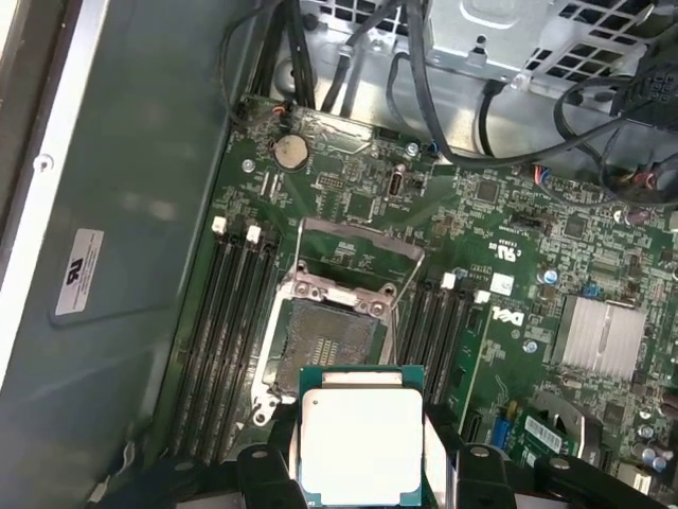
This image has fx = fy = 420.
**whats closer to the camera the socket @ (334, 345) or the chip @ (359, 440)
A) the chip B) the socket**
A

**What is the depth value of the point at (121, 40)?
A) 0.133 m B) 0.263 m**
A

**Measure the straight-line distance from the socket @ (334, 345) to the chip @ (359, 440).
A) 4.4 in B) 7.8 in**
A

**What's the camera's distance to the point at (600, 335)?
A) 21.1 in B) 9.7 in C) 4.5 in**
B

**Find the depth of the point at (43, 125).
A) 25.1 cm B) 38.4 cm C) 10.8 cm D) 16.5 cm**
C

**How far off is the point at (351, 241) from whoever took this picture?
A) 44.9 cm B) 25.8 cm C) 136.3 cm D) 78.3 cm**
B

